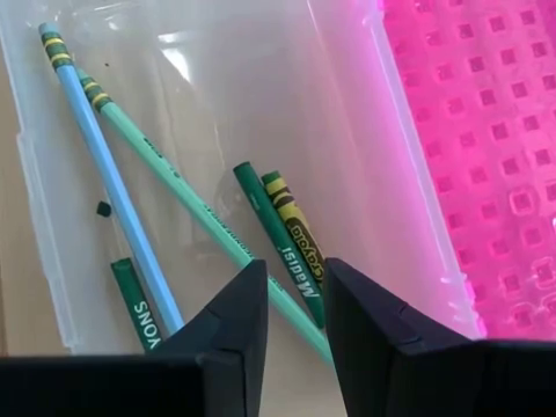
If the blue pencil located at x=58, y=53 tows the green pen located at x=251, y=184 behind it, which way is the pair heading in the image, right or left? left
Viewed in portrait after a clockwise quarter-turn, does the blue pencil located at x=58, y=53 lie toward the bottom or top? top
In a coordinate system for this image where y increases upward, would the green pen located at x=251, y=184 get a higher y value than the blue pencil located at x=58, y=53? no
